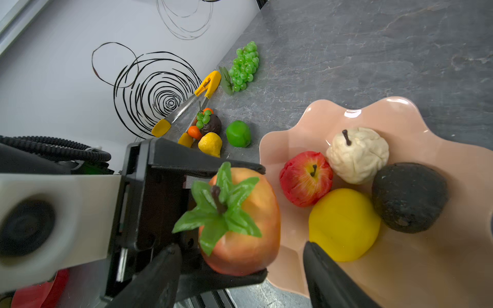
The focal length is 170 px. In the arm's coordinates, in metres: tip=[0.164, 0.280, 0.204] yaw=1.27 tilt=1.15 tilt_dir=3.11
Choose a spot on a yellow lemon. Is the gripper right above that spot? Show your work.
Yellow lemon: pixel (344, 219)
Where the gripper would land: (238, 251)
Offset right in the picture ≈ 0.055 m
Offset up in the picture ≈ 0.037 m
Picture right, in the arm's axes = (cos(yaw), sin(yaw)) = (cos(1.27), sin(1.27)) = (0.296, 0.955)
Picture up, in the arm's axes = (-sin(yaw), cos(yaw)) = (-0.955, 0.296)
Move = offset right * picture right + offset up * picture up = 0.055 * (0.296, 0.955) + 0.037 * (-0.955, 0.296) = (-0.019, 0.063) m
Target = tip + move = (0.164, 0.280) + (-0.019, 0.063) = (0.145, 0.343) m
Length of the move = sqrt((-0.019)^2 + 0.063^2) = 0.066 m
Lined up (within 0.02 m)? 0.066 >= 0.02, so no
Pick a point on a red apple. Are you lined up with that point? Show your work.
Red apple: pixel (305, 176)
Where the gripper would land: (238, 251)
Offset right in the picture ≈ 0.027 m
Offset up in the picture ≈ 0.086 m
Picture right, in the arm's axes = (cos(yaw), sin(yaw)) = (cos(1.27), sin(1.27)) = (0.296, 0.955)
Picture up, in the arm's axes = (-sin(yaw), cos(yaw)) = (-0.955, 0.296)
Move = offset right * picture right + offset up * picture up = 0.027 * (0.296, 0.955) + 0.086 * (-0.955, 0.296) = (-0.074, 0.051) m
Target = tip + move = (0.164, 0.280) + (-0.074, 0.051) = (0.090, 0.331) m
Length of the move = sqrt((-0.074)^2 + 0.051^2) = 0.090 m
Lined up (within 0.02 m)? 0.090 >= 0.02, so no
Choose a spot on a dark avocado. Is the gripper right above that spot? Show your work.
Dark avocado: pixel (409, 191)
Where the gripper would land: (238, 251)
Offset right in the picture ≈ 0.112 m
Offset up in the picture ≈ 0.047 m
Picture right, in the arm's axes = (cos(yaw), sin(yaw)) = (cos(1.27), sin(1.27)) = (0.296, 0.955)
Picture up, in the arm's axes = (-sin(yaw), cos(yaw)) = (-0.955, 0.296)
Move = offset right * picture right + offset up * picture up = 0.112 * (0.296, 0.955) + 0.047 * (-0.955, 0.296) = (-0.012, 0.121) m
Target = tip + move = (0.164, 0.280) + (-0.012, 0.121) = (0.152, 0.401) m
Length of the move = sqrt((-0.012)^2 + 0.121^2) = 0.122 m
Lined up (within 0.02 m)? 0.122 >= 0.02, so no
